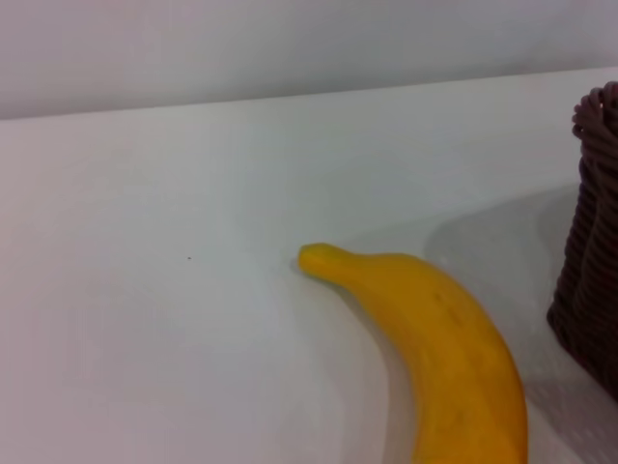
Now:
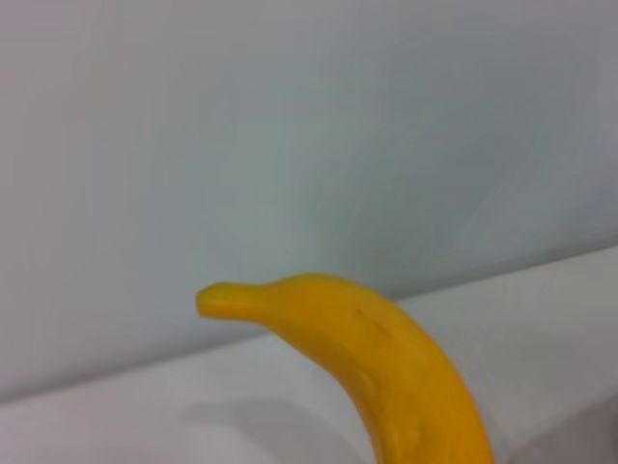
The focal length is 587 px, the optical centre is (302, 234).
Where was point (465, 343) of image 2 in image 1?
[412, 131]
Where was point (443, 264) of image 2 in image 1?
[402, 57]
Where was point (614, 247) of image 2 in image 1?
[576, 69]
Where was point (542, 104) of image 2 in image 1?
out of view
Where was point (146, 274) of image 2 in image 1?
out of view
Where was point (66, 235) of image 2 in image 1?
out of view
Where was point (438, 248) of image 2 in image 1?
[399, 35]
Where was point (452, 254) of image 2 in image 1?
[412, 46]
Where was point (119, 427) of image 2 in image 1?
[28, 161]
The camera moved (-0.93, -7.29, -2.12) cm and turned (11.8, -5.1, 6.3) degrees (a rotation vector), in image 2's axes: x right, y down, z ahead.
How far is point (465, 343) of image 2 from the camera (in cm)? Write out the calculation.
Same point in image 1: (412, 131)
Lens distortion: small
With the camera's turn undone = (412, 131) rotated by (-11.8, 5.1, -6.3) degrees = (459, 238)
Parallax in y = 238 - 343 = -105 px
Pixels from centre = 238 - 234 = 4 px
Depth = (focal length * move down - pixels from centre * move ahead) / parallax = (587 * (-7.29) - 4 * (-2.12)) / (-105) = (-4279.23 - (-8.48)) / (-105) = -4270.75 / (-105) = 40.7 cm
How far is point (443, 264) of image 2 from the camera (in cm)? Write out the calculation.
Same point in image 1: (402, 57)
Lens distortion: small
With the camera's turn undone = (402, 57) rotated by (-11.8, 5.1, -6.3) degrees = (438, 168)
Parallax in y = 168 - 264 = -96 px
Pixels from centre = 168 - 234 = -66 px
Depth = (focal length * move down - pixels from centre * move ahead) / parallax = (587 * (-7.29) - (-66) * (-2.12)) / (-96) = (-4279.23 - 139.92) / (-96) = -4419.15 / (-96) = 46.0 cm
